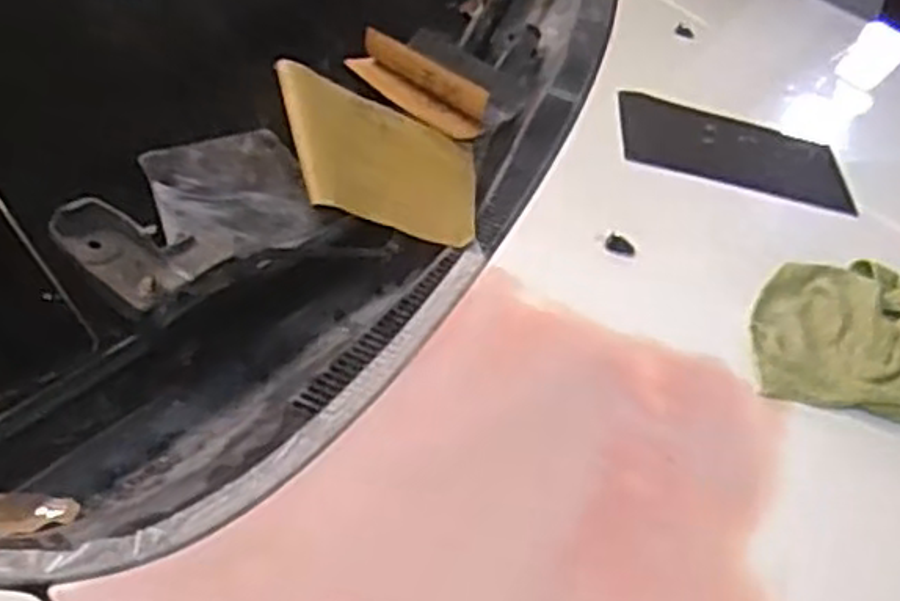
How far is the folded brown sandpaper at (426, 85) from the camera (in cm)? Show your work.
Edges: (348, 59), (482, 133)
Physical span ≈ 13.9 cm
Span in pixels = √((482 - 348)² + (133 - 59)²) = 153 px
Focal length ≈ 990 px
Distance from the camera = focal length · physical span / span in pixels = 990 · 13.9 / 153 = 89.9 cm
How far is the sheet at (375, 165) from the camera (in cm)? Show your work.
Edges: (275, 64), (471, 241)
Physical span ≈ 21.4 cm
Span in pixels = √((471 - 275)² + (241 - 64)²) = 264 px
Distance from the camera = focal length · physical span / span in pixels = 990 · 21.4 / 264 = 80.2 cm
